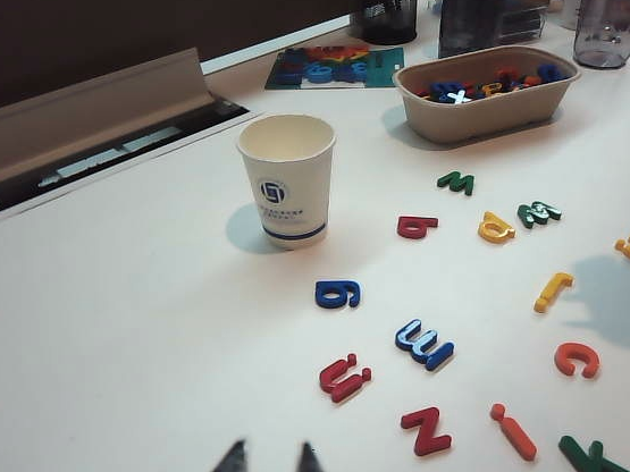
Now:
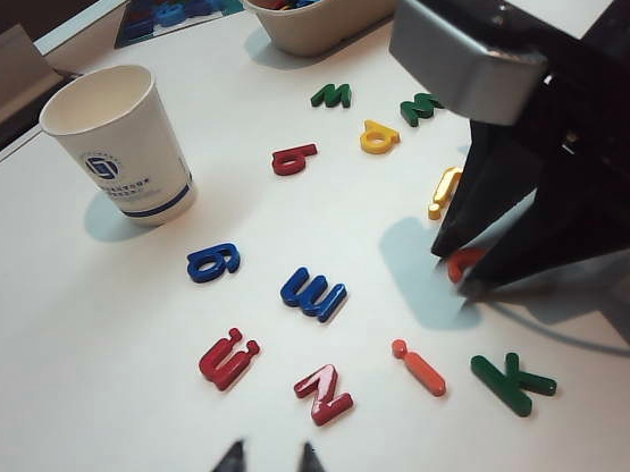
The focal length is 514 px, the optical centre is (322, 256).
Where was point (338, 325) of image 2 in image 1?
[443, 376]
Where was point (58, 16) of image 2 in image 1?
[223, 49]
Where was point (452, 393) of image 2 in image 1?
[540, 461]
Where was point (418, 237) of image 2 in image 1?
[523, 323]
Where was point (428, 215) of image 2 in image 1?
[534, 307]
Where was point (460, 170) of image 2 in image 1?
[569, 277]
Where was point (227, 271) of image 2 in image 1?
[348, 304]
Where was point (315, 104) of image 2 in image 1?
[440, 185]
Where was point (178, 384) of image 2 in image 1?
[297, 386]
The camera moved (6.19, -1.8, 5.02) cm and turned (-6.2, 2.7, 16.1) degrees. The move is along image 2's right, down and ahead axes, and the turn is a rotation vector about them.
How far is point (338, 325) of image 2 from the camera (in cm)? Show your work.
In image 1: (443, 376)
Lens distortion: small
With the camera's turn undone = (443, 376) rotated by (6.2, -2.7, -16.1) degrees = (436, 285)
Disparity in x = 436 - 338 = 98 px
Pixels from centre = 436 - 322 = 114 px
Depth = (focal length × move right - pixels from centre × move ahead) / disparity = (514 × 6.19 - 114 × 5.02) / 98 = (3181.66 - 572.28) / 98 = 2609.38 / 98 = 26.6 cm
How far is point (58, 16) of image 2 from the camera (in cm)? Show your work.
In image 1: (223, 49)
Lens distortion: small
With the camera's turn undone = (223, 49) rotated by (6.2, -2.7, -16.1) degrees = (127, 21)
Disparity in x = 127 - 58 = 69 px
Pixels from centre = 127 - 322 = -195 px
Depth = (focal length × move right - pixels from centre × move ahead) / disparity = (514 × 6.19 - (-195) × 5.02) / 69 = (3181.66 - (-978.9)) / 69 = 4160.56 / 69 = 60.3 cm
